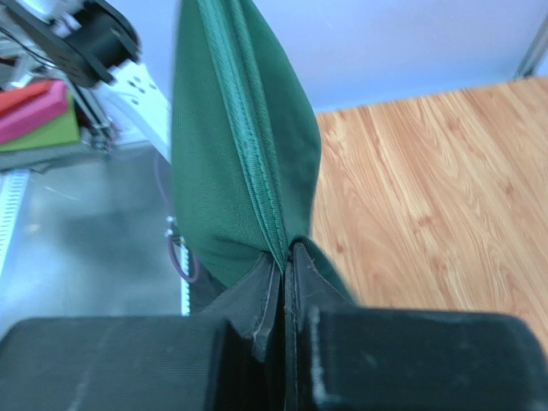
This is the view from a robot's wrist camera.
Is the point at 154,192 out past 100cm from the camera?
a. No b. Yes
a
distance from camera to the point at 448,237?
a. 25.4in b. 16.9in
a
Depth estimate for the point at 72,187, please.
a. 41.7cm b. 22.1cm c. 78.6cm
c
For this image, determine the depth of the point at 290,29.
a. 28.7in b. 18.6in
a
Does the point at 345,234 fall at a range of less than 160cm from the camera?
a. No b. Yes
b
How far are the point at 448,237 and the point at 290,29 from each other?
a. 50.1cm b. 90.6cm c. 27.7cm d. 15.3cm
a
